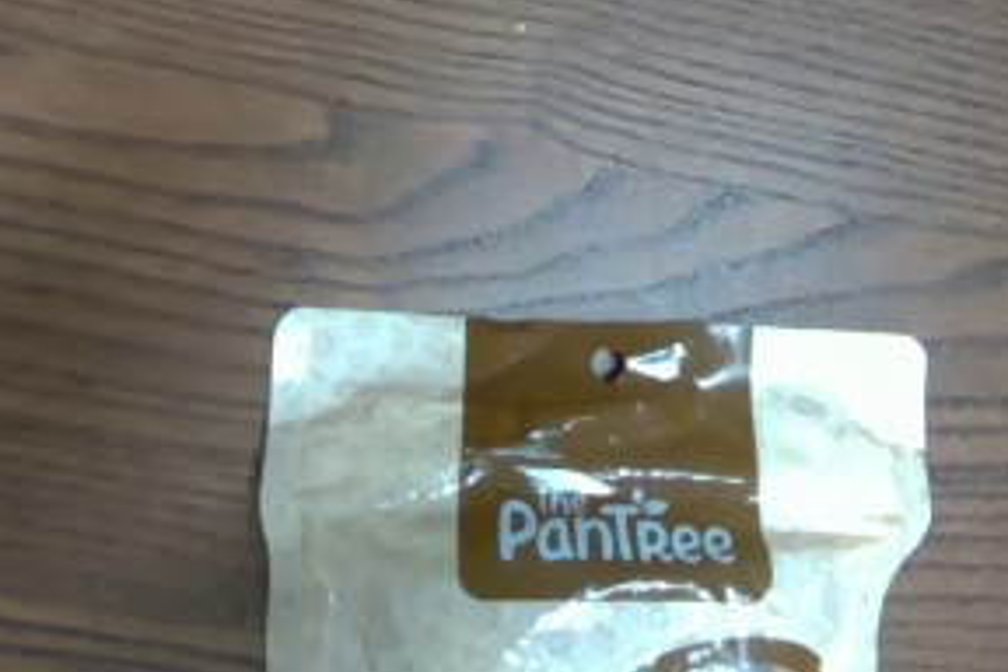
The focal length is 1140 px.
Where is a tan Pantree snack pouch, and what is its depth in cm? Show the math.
Position in the image: (600, 509)
Endpoints: (271, 617), (876, 617)
Size in pixels = 876 - 271 = 605 px
Real size ≈ 14.0 cm
Depth = focal length × real size / size in pixels = 1140 × 14.0 / 605 = 26.4 cm
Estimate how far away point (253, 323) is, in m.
0.262
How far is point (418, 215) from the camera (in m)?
0.268
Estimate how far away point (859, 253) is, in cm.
28.5
